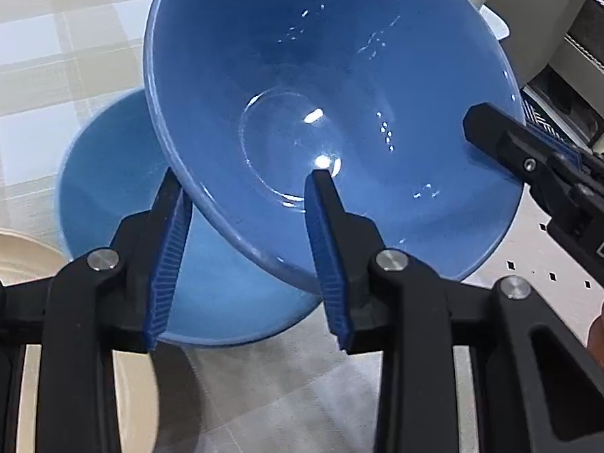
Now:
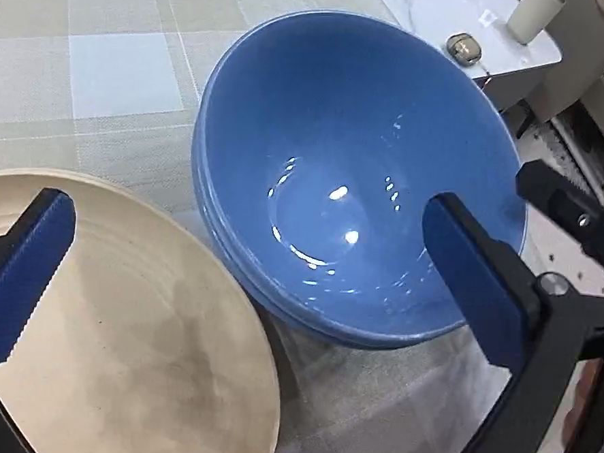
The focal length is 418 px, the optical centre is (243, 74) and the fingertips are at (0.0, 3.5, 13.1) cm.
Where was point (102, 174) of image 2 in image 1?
[26, 227]
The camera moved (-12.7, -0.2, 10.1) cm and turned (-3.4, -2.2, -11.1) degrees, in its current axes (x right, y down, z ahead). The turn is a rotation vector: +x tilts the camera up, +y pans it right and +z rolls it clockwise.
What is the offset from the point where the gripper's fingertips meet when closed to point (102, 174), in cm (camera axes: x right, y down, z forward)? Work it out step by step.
Same point in image 1: (26, 227)
Lens distortion: too large to triangulate
Depth ≈ 28.0 cm
Right of the camera ≈ -10.1 cm
Down from the camera ≈ 7.1 cm
Offset = (right, down, depth) − fingertips = (-10.1, 7.1, 28.0) − (0.0, 3.5, 13.1) = (-10.1, 3.6, 14.9) cm
Between the fingers? no
